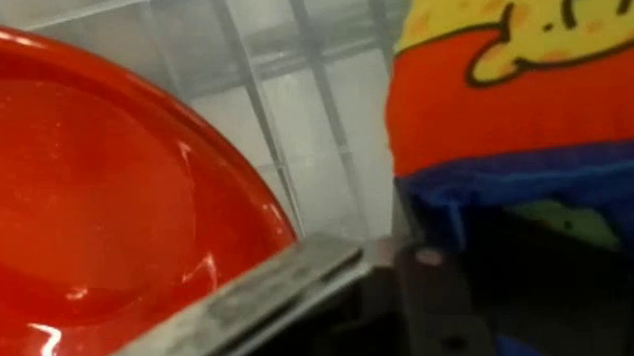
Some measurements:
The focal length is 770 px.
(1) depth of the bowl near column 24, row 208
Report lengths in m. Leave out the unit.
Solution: 0.232
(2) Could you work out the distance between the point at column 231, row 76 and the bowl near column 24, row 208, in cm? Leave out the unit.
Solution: 7.7
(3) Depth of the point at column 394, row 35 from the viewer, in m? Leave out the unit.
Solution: 0.206
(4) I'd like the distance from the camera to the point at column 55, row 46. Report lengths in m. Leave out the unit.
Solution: 0.173
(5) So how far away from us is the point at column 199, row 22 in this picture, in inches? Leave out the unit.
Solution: 8.0
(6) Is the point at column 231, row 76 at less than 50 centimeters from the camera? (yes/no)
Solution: yes
